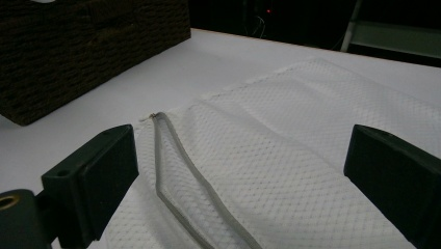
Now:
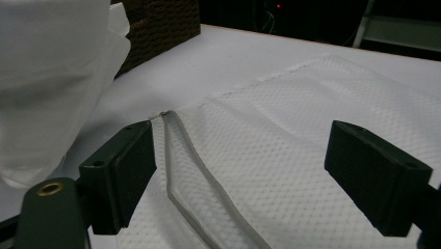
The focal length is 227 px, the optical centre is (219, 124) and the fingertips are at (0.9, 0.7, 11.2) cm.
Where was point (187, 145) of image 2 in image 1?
[177, 146]
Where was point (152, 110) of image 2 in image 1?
[143, 112]
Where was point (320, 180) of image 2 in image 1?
[305, 177]
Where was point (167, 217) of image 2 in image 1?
[157, 215]
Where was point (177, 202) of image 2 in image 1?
[166, 200]
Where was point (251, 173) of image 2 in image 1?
[238, 172]
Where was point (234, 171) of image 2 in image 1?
[222, 170]
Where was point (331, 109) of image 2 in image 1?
[316, 109]
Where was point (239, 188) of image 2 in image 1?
[227, 185]
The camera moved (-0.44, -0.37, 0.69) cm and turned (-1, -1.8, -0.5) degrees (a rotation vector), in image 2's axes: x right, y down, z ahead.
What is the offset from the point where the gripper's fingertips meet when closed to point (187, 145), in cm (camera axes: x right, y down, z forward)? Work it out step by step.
Same point in image 1: (177, 146)
Lens distortion: small
Corrected for the turn = (177, 146) rotated by (1, 1.8, 0.5) degrees = (184, 142)
Parallax in x = 184 - 187 = -3 px, too small to triangulate
Estimated depth ≈ 24.2 cm
Right of the camera = (x - centre x) × depth / focal length = (187 - 219) × 24.2 / 227 = -3.4 cm
Down from the camera = (y - centre y) × depth / focal length = (145 - 124) × 24.2 / 227 = 2.2 cm
From the fingertips = (right, down, depth) - fingertips = (-3.4, 2.2, 24.2) - (0.9, 0.7, 11.2) = (-4.3, 1.5, 13.0) cm
If I closed now, would that point be between the fingertips? no
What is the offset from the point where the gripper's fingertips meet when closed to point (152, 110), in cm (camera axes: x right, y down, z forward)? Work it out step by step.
Same point in image 1: (143, 112)
Lens distortion: small
Corrected for the turn = (143, 112) rotated by (1, 1.8, 0.5) degrees = (151, 108)
Parallax in y = 108 - 110 = -2 px, too small to triangulate
Estimated depth ≈ 30.7 cm
Right of the camera = (x - centre x) × depth / focal length = (152 - 219) × 30.7 / 227 = -9.1 cm
Down from the camera = (y - centre y) × depth / focal length = (110 - 124) × 30.7 / 227 = -1.9 cm
From the fingertips = (right, down, depth) - fingertips = (-9.1, -1.9, 30.7) - (0.9, 0.7, 11.2) = (-10.0, -2.6, 19.5) cm
If I closed now, would that point be between the fingertips? no
